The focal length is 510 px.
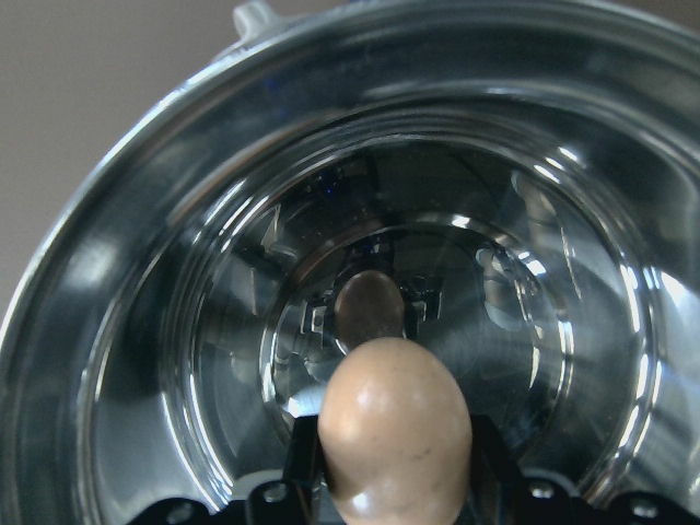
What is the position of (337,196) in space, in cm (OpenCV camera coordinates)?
(-0.7, -2.5, 19.3)

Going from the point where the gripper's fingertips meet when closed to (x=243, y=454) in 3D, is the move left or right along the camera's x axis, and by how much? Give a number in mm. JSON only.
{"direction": "left", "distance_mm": 57}

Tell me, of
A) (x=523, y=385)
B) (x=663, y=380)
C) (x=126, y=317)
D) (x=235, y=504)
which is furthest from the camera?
(x=523, y=385)

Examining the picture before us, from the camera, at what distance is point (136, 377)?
0.526ft

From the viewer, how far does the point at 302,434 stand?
143 mm

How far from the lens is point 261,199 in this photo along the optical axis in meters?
0.168

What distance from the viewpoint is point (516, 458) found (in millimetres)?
214

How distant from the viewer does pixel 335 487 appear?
13.6 cm

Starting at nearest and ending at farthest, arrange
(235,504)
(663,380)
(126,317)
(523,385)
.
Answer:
(235,504), (126,317), (663,380), (523,385)

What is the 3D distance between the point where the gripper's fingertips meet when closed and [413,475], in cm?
3.3

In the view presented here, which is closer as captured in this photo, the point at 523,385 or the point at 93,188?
the point at 93,188

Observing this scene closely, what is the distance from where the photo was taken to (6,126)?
233mm

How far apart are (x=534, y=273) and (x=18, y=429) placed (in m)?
0.180

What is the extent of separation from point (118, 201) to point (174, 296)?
0.162 feet

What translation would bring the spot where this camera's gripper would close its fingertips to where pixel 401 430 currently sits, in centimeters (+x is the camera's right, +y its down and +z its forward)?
(0.0, -1.5, -3.1)

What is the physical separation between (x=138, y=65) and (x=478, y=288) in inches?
7.16

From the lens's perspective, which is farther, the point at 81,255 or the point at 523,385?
the point at 523,385

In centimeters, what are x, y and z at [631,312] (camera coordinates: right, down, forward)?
(10.1, 1.8, 18.4)

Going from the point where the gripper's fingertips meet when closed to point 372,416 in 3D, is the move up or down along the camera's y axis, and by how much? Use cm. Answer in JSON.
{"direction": "up", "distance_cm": 1.9}

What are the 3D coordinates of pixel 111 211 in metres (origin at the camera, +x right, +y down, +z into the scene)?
(-0.060, -0.012, 0.124)

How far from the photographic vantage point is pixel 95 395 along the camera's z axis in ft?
0.479

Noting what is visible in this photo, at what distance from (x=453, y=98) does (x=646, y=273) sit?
97 millimetres

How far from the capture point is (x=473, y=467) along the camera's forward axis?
0.478 ft

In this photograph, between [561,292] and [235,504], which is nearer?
[235,504]

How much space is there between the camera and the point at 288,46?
114 mm

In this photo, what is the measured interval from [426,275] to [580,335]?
6.5 centimetres

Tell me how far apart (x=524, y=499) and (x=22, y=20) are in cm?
27.1
